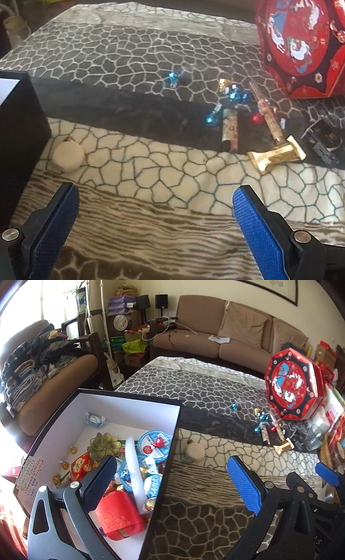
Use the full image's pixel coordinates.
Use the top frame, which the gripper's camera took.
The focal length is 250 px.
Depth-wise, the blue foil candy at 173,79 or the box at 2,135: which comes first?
The box.
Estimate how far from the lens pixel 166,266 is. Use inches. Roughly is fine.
10 inches.
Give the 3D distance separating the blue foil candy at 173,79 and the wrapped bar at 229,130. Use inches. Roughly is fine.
5 inches.
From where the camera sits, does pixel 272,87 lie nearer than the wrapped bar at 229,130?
No.
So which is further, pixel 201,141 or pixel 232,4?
Pixel 232,4.
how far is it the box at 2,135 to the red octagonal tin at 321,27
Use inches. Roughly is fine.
18 inches.
